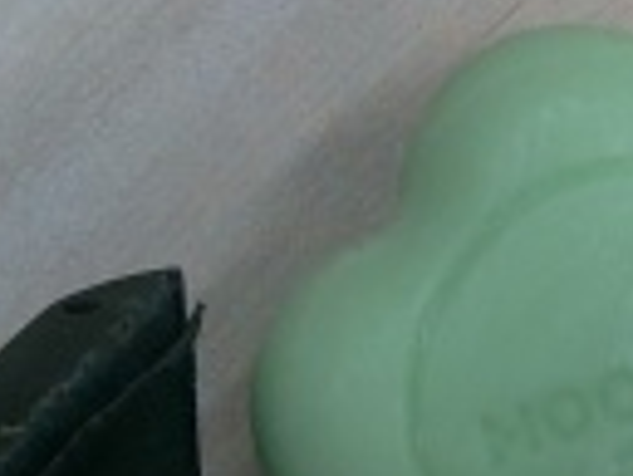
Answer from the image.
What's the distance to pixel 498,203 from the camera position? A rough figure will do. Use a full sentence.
Relative to the camera, pixel 498,203 sits at a depth of 8 centimeters.
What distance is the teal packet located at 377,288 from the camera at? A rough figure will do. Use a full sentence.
I can't see the teal packet here.
